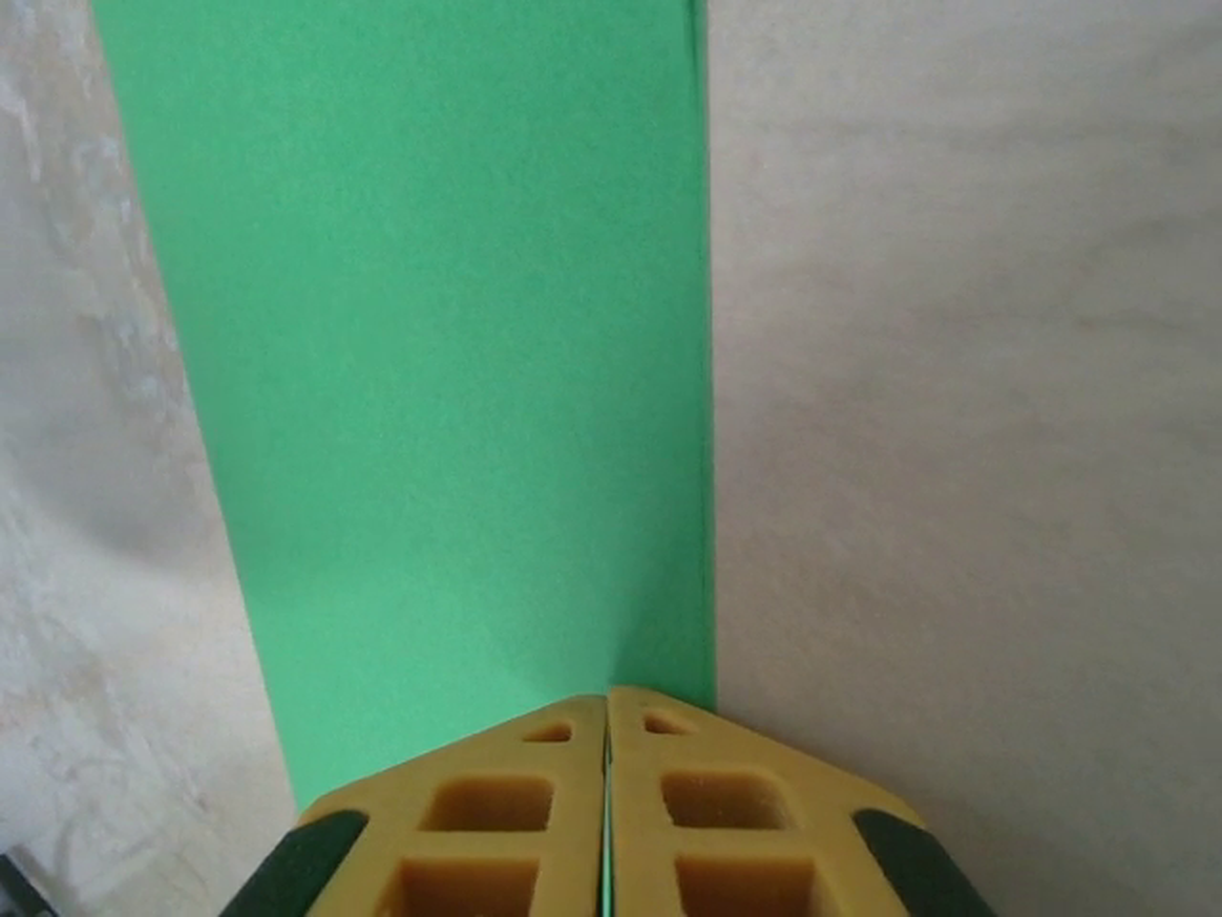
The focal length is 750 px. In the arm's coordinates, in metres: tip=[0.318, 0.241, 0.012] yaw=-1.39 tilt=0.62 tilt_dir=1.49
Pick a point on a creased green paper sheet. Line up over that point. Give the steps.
Creased green paper sheet: pixel (426, 209)
Going straight down, the gripper lands at: (620, 717)
Offset right in the picture ≈ -0.027 m
Offset up in the picture ≈ 0.062 m
Picture right, in the arm's axes = (cos(yaw), sin(yaw)) = (cos(-1.39), sin(-1.39)) = (0.180, -0.984)
Picture up, in the arm's axes = (-sin(yaw), cos(yaw)) = (0.984, 0.180)
Move = offset right × picture right + offset up × picture up = -0.027 × (0.180, -0.984) + 0.062 × (0.984, 0.180) = (0.056, 0.038) m
Goal = tip + move = (0.318, 0.241) + (0.056, 0.038) = (0.374, 0.279) m
Distance to move = √(0.056² + 0.038²) = 0.068 m
Lined up already (within 0.02 m)? 0.068 ≥ 0.02, so no
